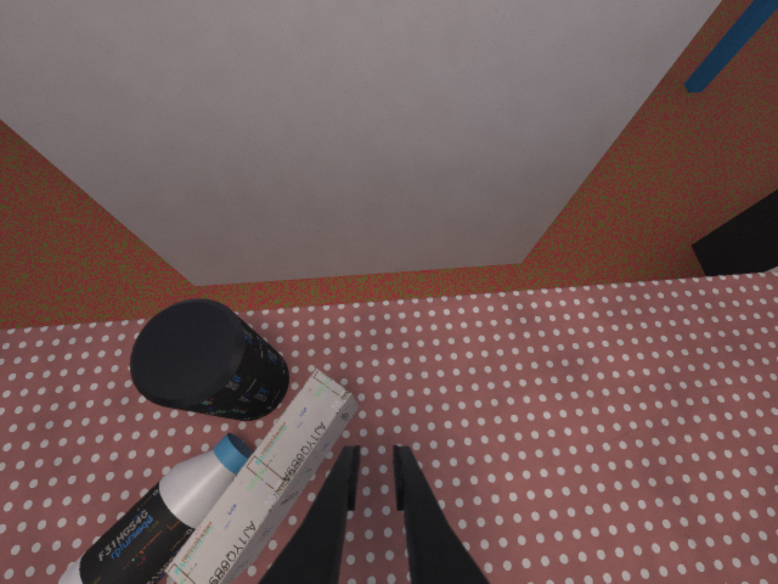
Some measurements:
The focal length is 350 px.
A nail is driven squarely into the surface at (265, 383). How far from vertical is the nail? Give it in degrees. 90°
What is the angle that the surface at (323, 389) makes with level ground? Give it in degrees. 0°
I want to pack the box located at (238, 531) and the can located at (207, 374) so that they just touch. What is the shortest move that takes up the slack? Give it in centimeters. 2.9 centimetres
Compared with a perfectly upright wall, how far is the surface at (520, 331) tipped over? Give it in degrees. 90°
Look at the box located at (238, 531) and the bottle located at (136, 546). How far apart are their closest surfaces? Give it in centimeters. 0.8 centimetres
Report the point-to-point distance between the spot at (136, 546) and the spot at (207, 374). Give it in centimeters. 13.4 centimetres
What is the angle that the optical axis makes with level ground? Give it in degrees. 67°
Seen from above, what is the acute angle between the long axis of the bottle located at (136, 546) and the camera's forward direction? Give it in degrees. 40°
